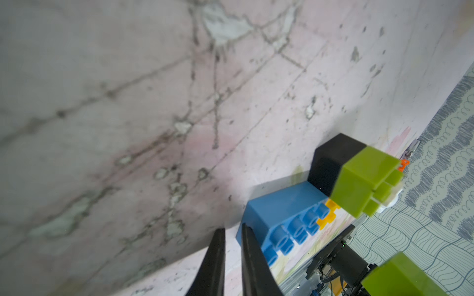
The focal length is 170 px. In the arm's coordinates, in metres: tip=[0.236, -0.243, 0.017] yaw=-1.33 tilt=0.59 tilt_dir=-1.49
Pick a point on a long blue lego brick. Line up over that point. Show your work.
Long blue lego brick: at (282, 215)
Going straight down, the gripper lands at: (228, 230)
Gap right in the image ≈ 0.025 m
Gap up in the image ≈ 0.013 m
Image right, in the arm's axes = (cos(yaw), sin(yaw)) = (cos(-1.33), sin(-1.33)) = (0.238, -0.971)
Image up, in the arm's axes = (-sin(yaw), cos(yaw)) = (0.971, 0.238)
Move = gap right · image right + gap up · image up = 0.025 · (0.238, -0.971) + 0.013 · (0.971, 0.238) = (0.019, -0.021) m
Goal = tip + move = (0.236, -0.243) + (0.019, -0.021) = (0.255, -0.264) m
Length of the move = √(0.019² + (-0.021)²) = 0.028 m
Lined up to begin with (within 0.02 m)? 0.028 ≥ 0.02, so no
